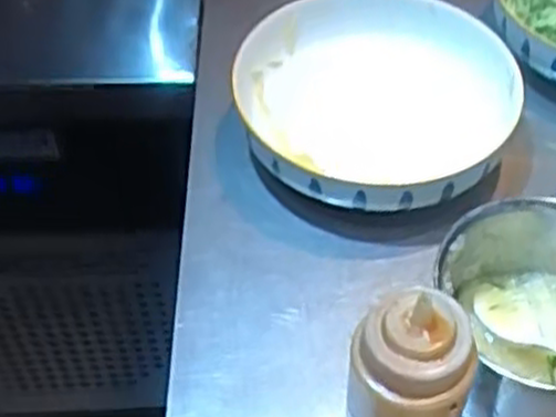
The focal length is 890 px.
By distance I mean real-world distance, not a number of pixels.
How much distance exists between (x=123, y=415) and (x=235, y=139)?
2.036 ft

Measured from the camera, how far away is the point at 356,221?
681 mm

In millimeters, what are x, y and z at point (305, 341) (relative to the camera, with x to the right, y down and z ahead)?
(20, 94, 630)

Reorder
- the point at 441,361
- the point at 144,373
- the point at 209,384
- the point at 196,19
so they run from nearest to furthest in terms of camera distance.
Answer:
the point at 441,361
the point at 209,384
the point at 196,19
the point at 144,373

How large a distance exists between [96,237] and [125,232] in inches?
1.32

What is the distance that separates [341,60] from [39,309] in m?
0.495

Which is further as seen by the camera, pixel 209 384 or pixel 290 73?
pixel 290 73

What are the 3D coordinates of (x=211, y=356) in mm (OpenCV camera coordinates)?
(-46, 103, 624)

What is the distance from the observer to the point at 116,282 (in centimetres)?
102.0

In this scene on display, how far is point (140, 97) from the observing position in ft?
2.631

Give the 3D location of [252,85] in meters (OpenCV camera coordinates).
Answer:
(-0.021, -0.105, 0.773)

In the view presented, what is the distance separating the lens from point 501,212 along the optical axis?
0.589 metres

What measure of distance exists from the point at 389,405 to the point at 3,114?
538 mm

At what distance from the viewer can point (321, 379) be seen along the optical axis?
608mm

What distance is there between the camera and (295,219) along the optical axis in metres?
0.701

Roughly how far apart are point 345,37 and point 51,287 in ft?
1.521

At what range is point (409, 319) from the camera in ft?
1.444

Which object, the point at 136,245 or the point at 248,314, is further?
the point at 136,245

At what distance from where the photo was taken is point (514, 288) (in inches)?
25.04

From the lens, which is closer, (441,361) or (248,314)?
(441,361)

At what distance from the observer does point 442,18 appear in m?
0.794

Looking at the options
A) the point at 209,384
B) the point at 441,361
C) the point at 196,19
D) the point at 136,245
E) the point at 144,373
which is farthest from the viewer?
the point at 144,373

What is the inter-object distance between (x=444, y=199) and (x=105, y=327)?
55.8cm
